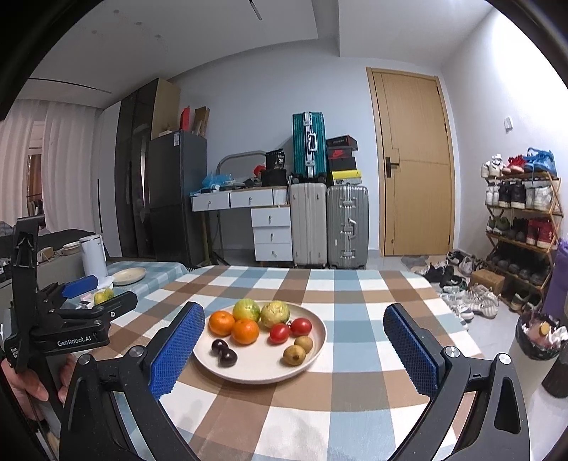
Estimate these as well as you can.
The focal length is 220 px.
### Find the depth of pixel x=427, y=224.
Approximately 2.27 metres.

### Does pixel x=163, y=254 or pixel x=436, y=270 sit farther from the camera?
The more distant is pixel x=163, y=254.

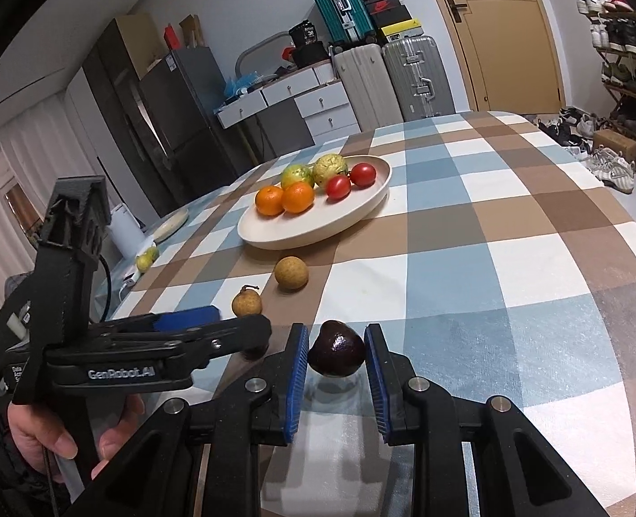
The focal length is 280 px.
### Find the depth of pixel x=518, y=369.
Approximately 0.11 metres.

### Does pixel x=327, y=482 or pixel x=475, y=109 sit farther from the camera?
The more distant is pixel x=475, y=109.

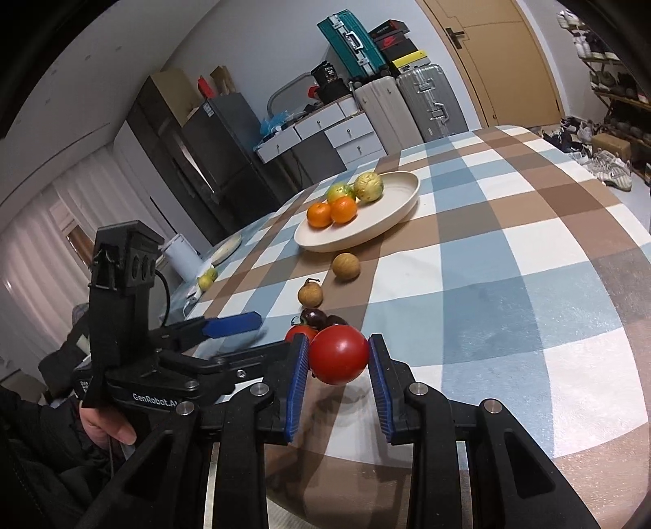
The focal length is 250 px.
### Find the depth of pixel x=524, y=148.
Approximately 0.29 metres.

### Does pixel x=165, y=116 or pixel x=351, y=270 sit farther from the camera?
The more distant is pixel x=165, y=116.

